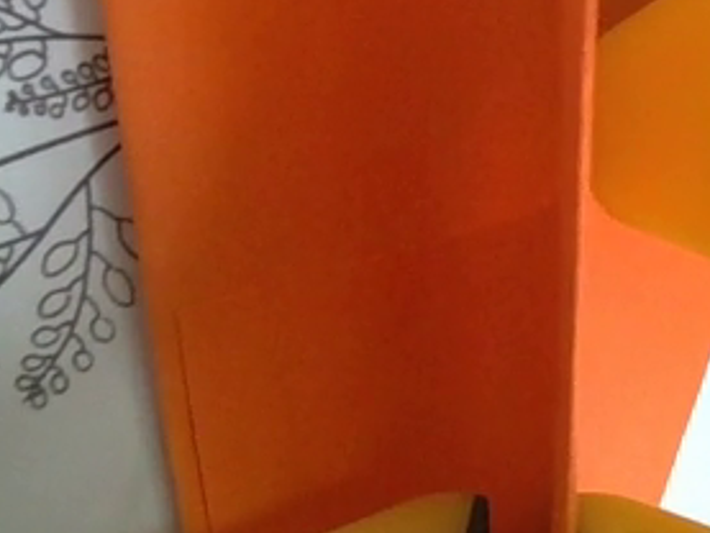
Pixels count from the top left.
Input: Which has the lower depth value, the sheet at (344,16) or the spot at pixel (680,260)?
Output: the sheet at (344,16)
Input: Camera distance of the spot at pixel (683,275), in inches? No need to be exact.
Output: ~5 in
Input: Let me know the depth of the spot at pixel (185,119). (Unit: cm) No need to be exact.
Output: ~9 cm
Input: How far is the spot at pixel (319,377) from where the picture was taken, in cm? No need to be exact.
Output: ~10 cm
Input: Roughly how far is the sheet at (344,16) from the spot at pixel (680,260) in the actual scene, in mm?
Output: ~54 mm
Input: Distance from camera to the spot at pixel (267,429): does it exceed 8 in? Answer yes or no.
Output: no
